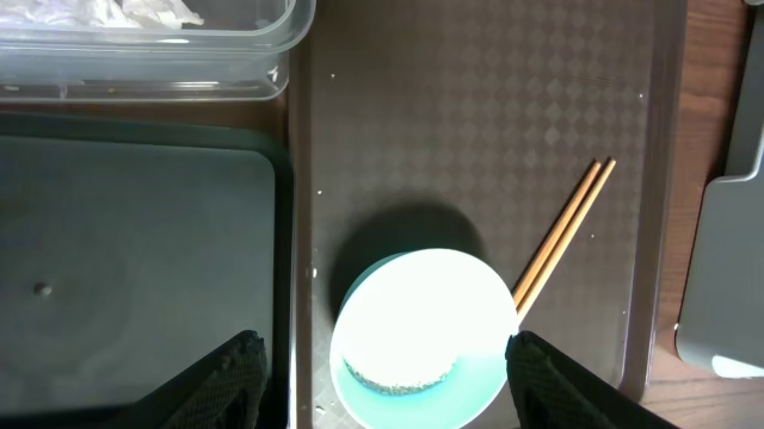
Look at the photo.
**Determine how far the end effector tips are from the bowl located at (425, 327). Use inches.**
7.3 in

**how far till the fingertips are even with the tray located at (462, 99)
Use inches.**
8.2 in

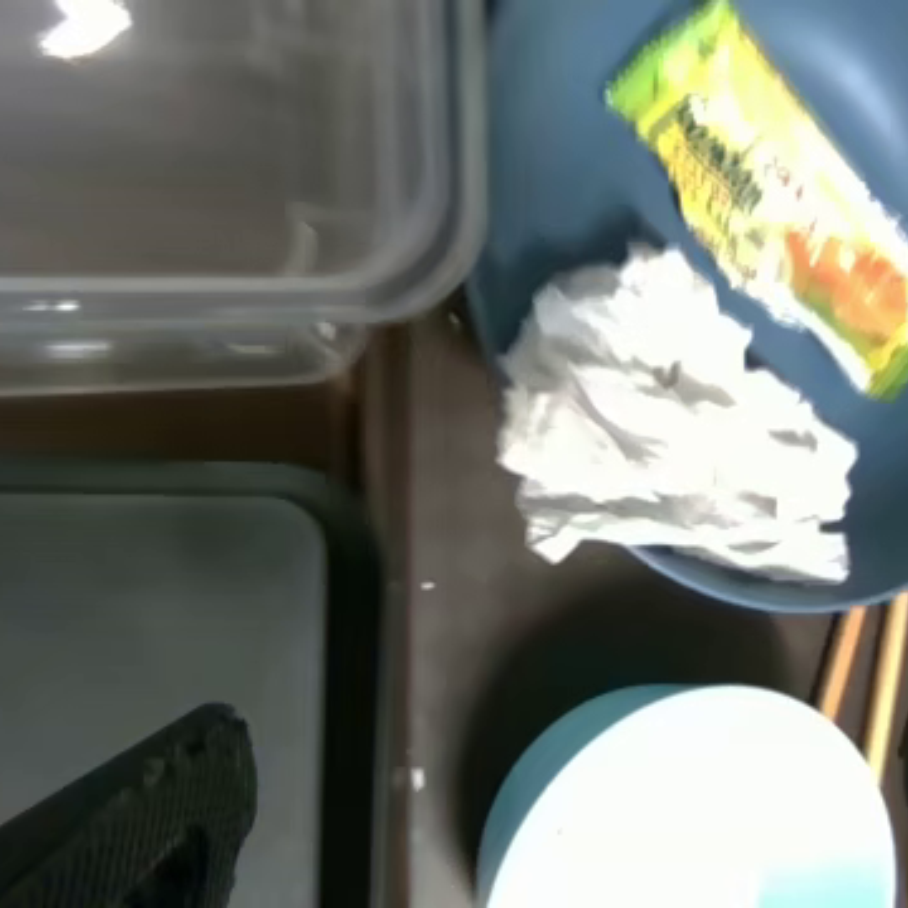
**Determine how far the end effector tips are from the yellow-green snack wrapper located at (805, 240). Use inches.**
8.0 in

